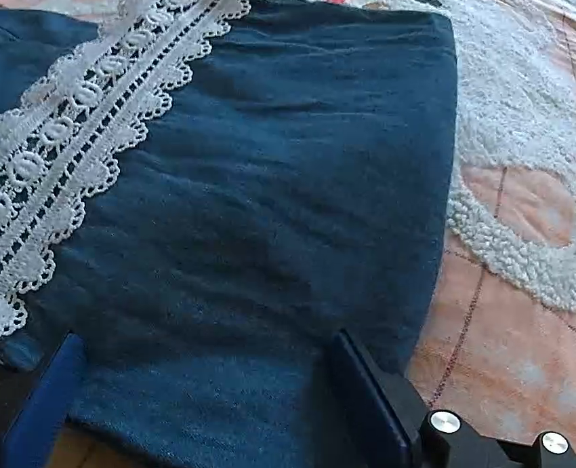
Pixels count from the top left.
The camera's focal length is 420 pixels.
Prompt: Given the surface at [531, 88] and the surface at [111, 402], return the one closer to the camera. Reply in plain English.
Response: The closer one is the surface at [111, 402].

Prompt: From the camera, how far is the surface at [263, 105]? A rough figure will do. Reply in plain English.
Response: I'd say 154 mm.

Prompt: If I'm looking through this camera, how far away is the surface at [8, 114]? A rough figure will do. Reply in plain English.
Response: Depth: 135 mm.

